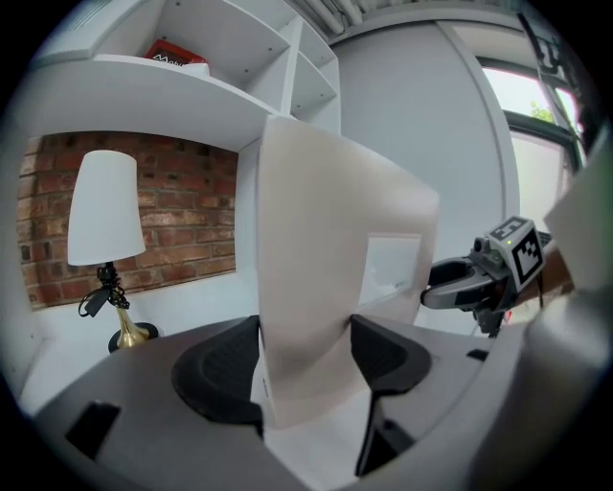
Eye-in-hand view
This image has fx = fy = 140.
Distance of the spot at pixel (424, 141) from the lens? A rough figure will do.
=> 54 cm or so.
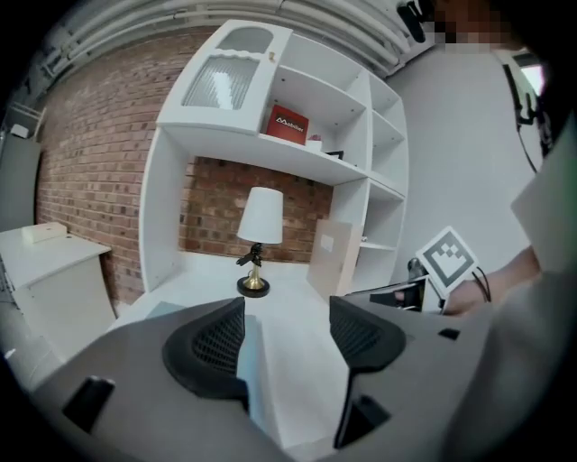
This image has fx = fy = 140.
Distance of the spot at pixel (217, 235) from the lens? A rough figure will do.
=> 63 cm or so.
